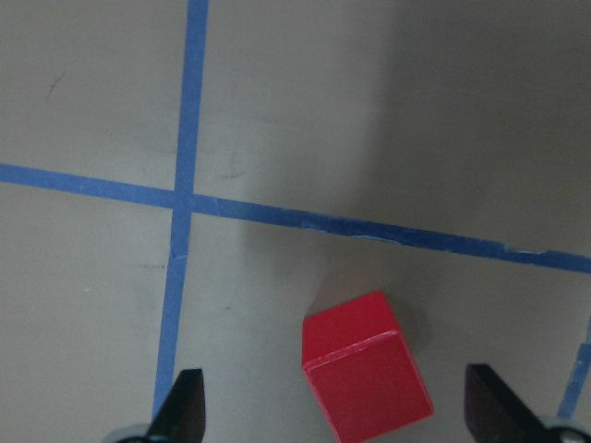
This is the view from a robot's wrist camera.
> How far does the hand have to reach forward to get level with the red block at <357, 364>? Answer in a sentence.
The remaining forward travel before the fingers are even with the red block at <357, 364> is 1.6 cm.
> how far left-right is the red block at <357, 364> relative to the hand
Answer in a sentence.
To line the gripper up with the red block at <357, 364>, it needs to move 1.2 cm to the right.
